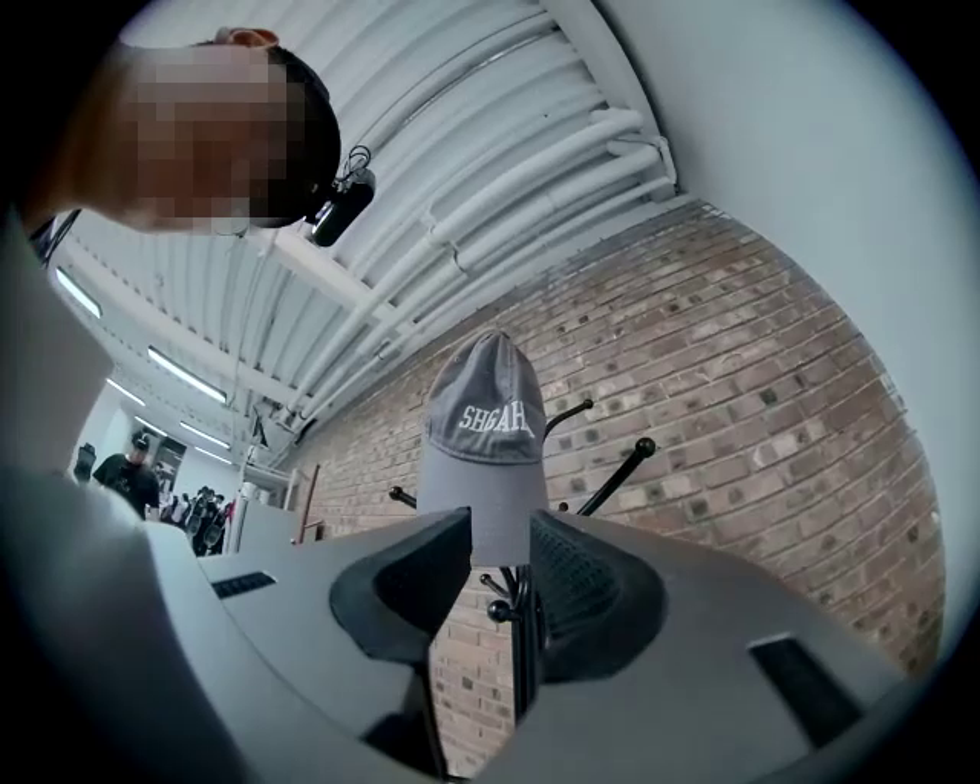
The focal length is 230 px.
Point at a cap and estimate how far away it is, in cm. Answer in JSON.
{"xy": [484, 412], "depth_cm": 20.6}
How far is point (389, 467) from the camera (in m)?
1.077
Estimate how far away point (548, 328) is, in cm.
86.8
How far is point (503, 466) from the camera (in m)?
0.185
